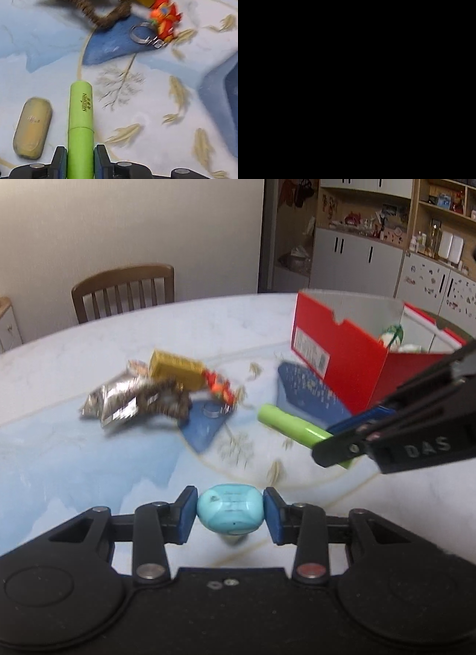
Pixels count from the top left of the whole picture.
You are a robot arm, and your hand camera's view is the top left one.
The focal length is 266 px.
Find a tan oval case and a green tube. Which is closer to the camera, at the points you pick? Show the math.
Tan oval case: at (33, 133), depth: about 20.5 cm
Green tube: at (80, 133), depth: about 14.6 cm
Comparison: 14.6 < 20.5
Closer to the camera: green tube
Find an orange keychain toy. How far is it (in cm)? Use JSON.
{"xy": [166, 19], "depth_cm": 25.9}
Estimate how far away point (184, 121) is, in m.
0.22
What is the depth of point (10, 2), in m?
0.32
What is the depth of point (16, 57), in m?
0.27
